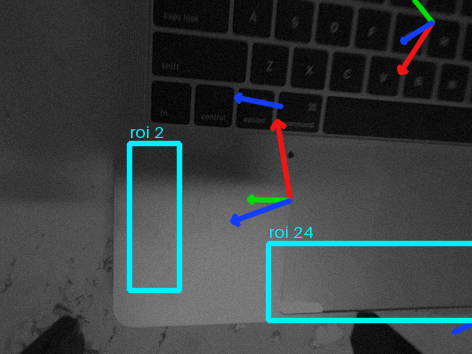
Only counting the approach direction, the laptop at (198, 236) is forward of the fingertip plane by 48 mm.
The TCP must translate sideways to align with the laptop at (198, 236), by 10 mm to the left.
